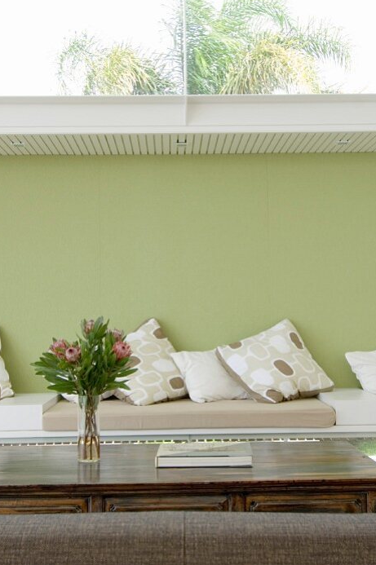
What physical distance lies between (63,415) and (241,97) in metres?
2.27

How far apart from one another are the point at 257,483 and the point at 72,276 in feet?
11.1

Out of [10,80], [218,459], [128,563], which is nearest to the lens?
[128,563]

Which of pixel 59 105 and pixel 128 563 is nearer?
pixel 128 563

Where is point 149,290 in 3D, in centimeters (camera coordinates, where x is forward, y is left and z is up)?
(619, 28, -6)

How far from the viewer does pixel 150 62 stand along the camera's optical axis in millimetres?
5164

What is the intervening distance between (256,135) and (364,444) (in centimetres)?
210

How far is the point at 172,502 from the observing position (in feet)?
10.1

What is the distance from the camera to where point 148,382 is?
18.2 feet

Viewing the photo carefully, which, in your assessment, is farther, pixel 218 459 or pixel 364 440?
pixel 364 440

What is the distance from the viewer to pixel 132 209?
621 cm

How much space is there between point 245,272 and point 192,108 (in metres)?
1.44

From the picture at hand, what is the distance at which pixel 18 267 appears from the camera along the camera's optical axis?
6165 mm

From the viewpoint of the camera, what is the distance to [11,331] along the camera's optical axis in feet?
20.2

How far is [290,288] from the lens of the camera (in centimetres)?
622

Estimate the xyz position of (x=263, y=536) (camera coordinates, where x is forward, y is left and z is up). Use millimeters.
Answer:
(1323, -118, -396)

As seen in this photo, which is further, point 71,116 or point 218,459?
point 71,116

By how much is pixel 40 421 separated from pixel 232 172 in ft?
7.67

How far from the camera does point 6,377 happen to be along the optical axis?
587 centimetres

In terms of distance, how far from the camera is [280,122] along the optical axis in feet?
17.4

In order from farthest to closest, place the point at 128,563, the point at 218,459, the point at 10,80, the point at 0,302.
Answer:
the point at 0,302, the point at 10,80, the point at 218,459, the point at 128,563

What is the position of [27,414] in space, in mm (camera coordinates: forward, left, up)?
(5232, 1000, -821)

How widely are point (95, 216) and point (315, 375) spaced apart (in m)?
1.97
